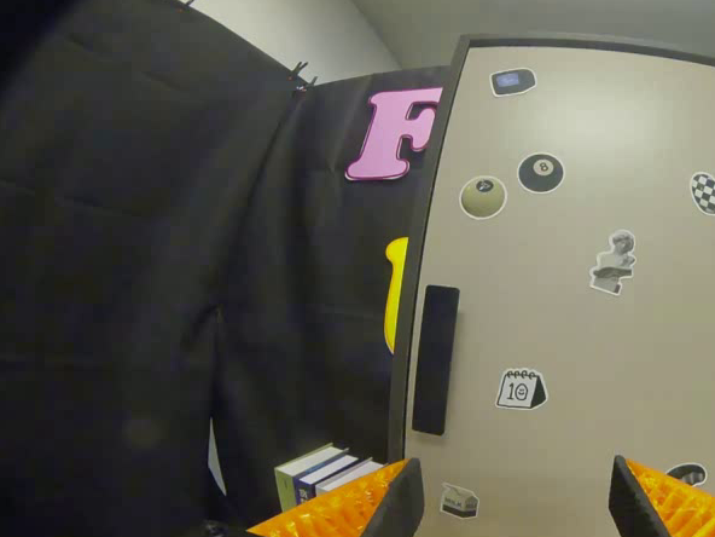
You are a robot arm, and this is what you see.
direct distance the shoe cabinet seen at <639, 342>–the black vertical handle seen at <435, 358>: 18.6 cm.
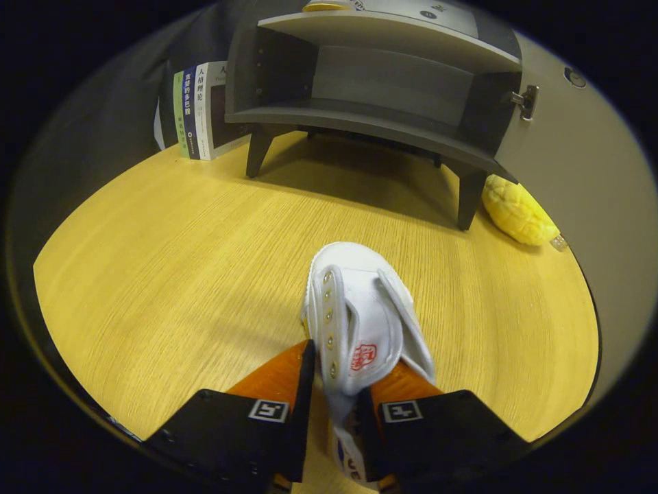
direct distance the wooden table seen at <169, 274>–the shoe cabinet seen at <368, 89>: 51.1 cm.
